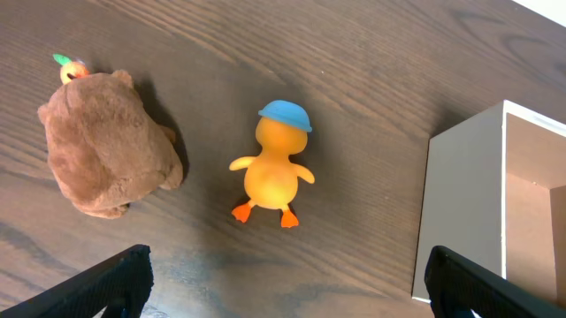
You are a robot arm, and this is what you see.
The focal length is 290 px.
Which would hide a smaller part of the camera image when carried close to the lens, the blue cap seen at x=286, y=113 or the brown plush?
the blue cap
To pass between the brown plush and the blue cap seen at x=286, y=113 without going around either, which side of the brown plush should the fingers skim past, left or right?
right
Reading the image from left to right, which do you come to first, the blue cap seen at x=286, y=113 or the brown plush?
the brown plush
